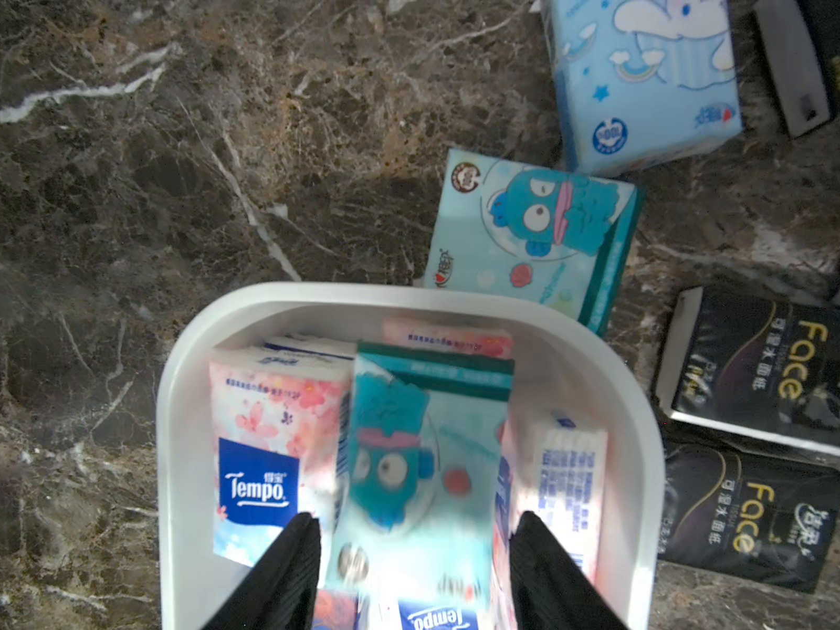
(1) how far forward along the tool axis is the teal pack at (532, 234) relative to the finger tips
Answer in cm.
Solution: About 6.9 cm.
(2) how far forward along the tool axis is the black Face pack at (749, 508) relative to the finger tips
Answer in cm.
Solution: About 3.0 cm.
(3) how far forward along the tool axis is the blue pack at (644, 75) relative to the finger tips
Answer in cm.
Solution: About 8.2 cm.
(4) what's the side-to-side gap from the fingers to the black Face pack at (749, 508)
Answer in cm.
Solution: 13.0 cm right.
(5) By how much, and which way, is the teal pack at (532, 234) off to the side of the gripper in cm?
Solution: 4.5 cm right.
(6) Find the gripper displacement, left-right and up-down in the camera view, that aligns it with the blue pack at (644, 75). Answer in cm.
Solution: 8.0 cm right / 10.5 cm up.
(7) Please tell me how far I should go up or down in the gripper's frame to center on the teal pack at (532, 234). Answer in cm.
Solution: 5.6 cm up.
